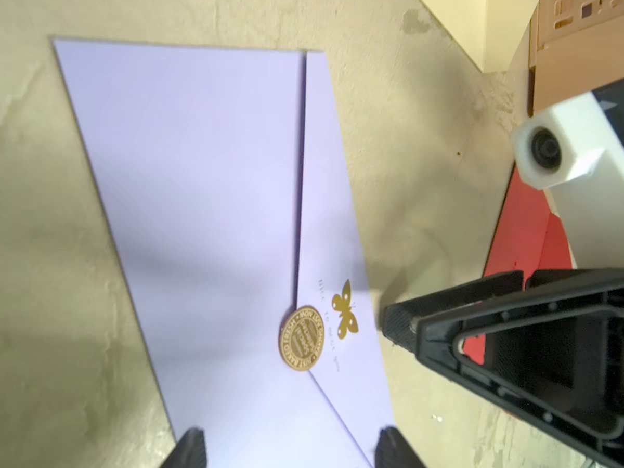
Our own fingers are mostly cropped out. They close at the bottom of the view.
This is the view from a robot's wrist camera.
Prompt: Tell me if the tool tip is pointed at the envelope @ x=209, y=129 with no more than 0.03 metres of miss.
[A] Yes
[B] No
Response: B

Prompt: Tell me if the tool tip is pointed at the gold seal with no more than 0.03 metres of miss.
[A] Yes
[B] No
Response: A

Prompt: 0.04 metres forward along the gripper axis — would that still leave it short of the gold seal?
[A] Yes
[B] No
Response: A

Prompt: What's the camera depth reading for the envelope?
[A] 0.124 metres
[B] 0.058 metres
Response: A

